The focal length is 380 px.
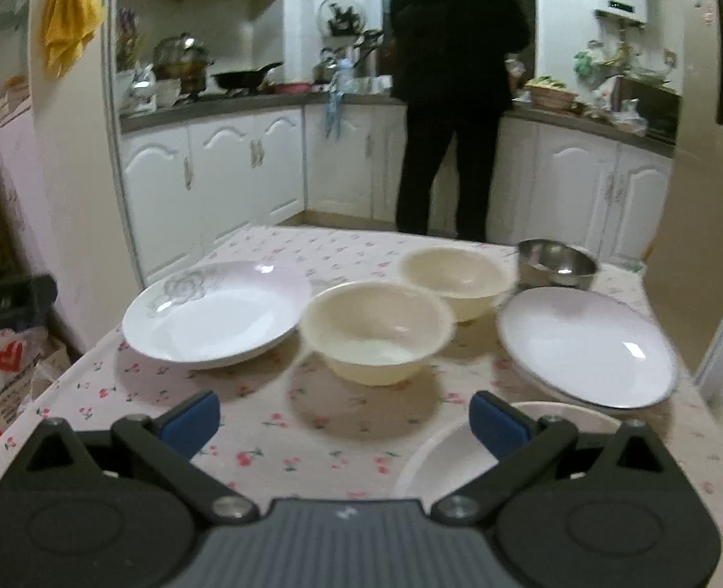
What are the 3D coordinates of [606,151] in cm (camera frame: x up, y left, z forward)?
(56.9, -97.3, 122.9)

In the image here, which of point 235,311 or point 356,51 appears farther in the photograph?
point 356,51

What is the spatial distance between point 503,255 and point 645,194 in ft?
4.316

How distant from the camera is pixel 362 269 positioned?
0.395 metres

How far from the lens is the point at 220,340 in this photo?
11.11 inches

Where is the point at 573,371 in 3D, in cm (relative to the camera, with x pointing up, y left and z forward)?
(-5.6, -15.6, 24.8)

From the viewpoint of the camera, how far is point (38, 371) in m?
0.708

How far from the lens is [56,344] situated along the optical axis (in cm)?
84.0

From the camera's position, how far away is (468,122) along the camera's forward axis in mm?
1236

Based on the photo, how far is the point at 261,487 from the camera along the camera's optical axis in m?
0.173

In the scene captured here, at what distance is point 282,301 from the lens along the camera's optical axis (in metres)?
0.337

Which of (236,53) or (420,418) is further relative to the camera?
(236,53)

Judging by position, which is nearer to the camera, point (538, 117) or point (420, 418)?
point (420, 418)

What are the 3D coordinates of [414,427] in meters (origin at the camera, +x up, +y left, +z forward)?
(-0.077, -0.031, 0.213)

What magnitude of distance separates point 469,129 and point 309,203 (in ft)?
3.064

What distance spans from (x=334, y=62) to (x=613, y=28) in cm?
146.0

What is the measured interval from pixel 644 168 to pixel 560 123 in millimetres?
400

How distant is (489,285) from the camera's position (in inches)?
13.43

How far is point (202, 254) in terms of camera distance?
1354 mm

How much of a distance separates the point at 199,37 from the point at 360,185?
1.121 m

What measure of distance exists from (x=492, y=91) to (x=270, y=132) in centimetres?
92.8

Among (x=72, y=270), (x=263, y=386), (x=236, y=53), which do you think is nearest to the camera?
(x=263, y=386)

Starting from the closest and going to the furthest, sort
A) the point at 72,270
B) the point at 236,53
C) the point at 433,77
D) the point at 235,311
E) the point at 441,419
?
the point at 441,419 → the point at 235,311 → the point at 72,270 → the point at 433,77 → the point at 236,53
